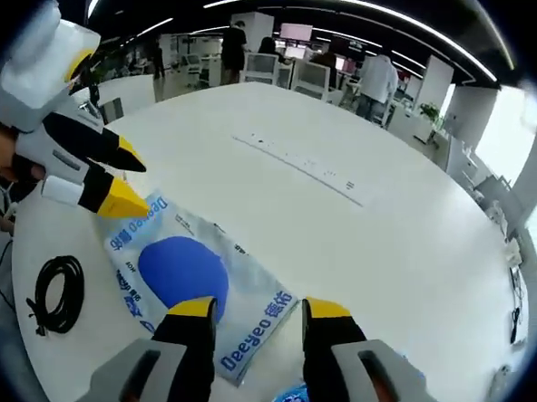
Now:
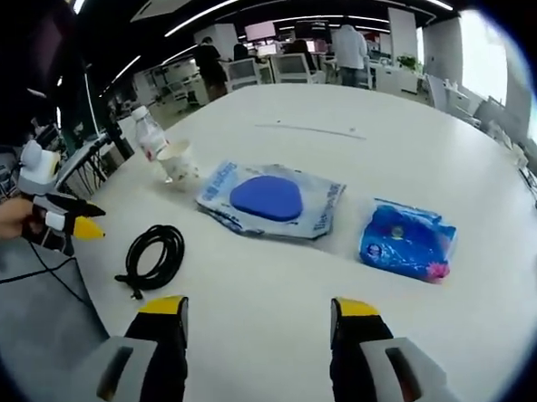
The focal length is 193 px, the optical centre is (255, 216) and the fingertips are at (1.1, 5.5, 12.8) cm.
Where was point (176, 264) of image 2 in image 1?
[73, 316]
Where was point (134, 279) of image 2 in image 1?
[41, 310]
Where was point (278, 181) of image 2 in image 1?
[207, 256]
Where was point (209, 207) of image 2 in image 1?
[112, 261]
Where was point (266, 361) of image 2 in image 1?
out of view
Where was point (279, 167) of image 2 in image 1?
[218, 233]
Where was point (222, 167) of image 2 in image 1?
[151, 201]
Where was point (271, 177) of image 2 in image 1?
[201, 244]
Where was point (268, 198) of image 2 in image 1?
[185, 279]
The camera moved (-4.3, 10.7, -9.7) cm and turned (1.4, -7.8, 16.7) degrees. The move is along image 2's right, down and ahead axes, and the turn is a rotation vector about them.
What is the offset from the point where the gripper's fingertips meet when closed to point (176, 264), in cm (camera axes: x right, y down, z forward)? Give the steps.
Match in image 1: (73, 316)
Lens distortion: too large to triangulate
Estimated depth ≈ 23.2 cm
Right of the camera ≈ -10.5 cm
Down from the camera ≈ 6.3 cm
Offset = (right, down, depth) - fingertips = (-10.5, 6.3, 23.2) - (1.1, 5.5, 12.8) = (-11.6, 0.8, 10.4) cm
Is that point where the fingertips would close? no
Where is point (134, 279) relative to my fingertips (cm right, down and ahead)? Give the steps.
Match in image 1: (41, 310)
Lens distortion: too large to triangulate
Estimated depth ≈ 22.0 cm
Right of the camera ≈ -17.0 cm
Down from the camera ≈ 8.8 cm
Offset = (right, down, depth) - fingertips = (-17.0, 8.8, 22.0) - (1.1, 5.5, 12.8) = (-18.1, 3.3, 9.2) cm
Is that point where the fingertips would close? no
